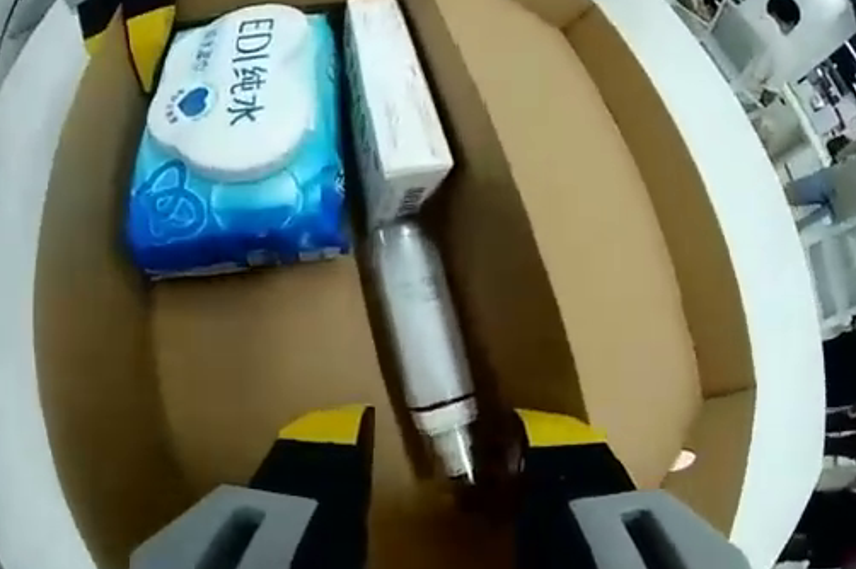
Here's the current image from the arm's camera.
Input: If the camera photo were rotated 360 degrees, which side of the silver cylindrical spray bottle located at (416,339) would the soft blue-and-white wet-wipe pack appear on: right or left?
Output: left
Input: Where, right or left, would the soft blue-and-white wet-wipe pack be in a top-bottom flipped copy of the picture?
Output: left
